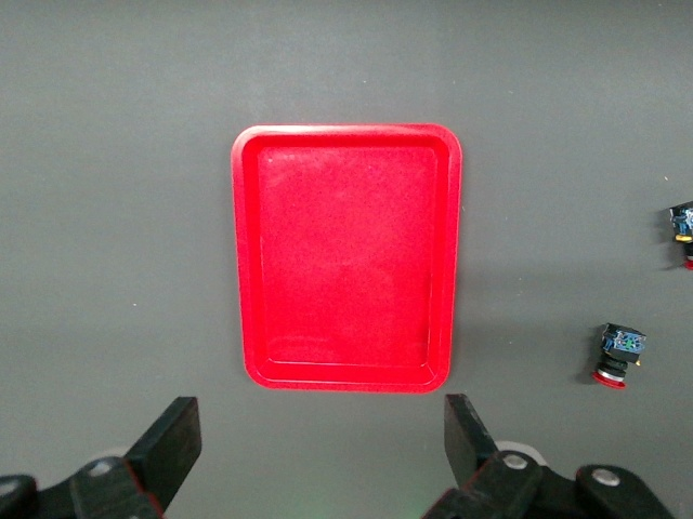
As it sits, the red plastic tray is 24 millimeters tall.
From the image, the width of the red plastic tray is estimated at 261 millimeters.
